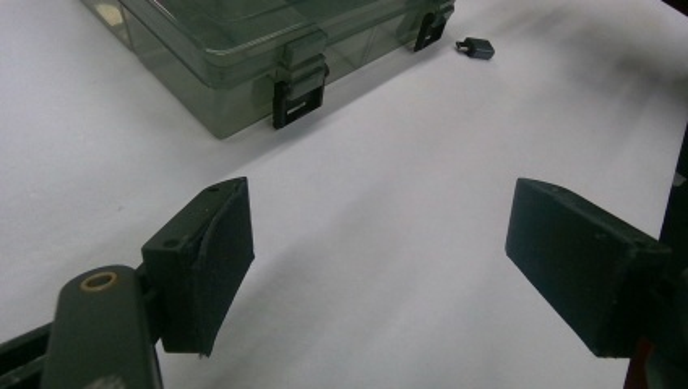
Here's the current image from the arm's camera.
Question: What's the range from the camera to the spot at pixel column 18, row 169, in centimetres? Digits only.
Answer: 12.5

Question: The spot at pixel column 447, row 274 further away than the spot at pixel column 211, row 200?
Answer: Yes

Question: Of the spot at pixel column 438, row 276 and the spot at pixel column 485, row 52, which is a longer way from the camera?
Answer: spot at pixel column 485, row 52

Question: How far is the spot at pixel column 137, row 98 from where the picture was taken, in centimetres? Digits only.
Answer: 15.4

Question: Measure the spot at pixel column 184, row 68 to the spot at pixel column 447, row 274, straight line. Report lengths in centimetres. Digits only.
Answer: 13.4

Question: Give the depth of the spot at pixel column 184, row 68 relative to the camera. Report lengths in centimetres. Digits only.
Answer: 13.6

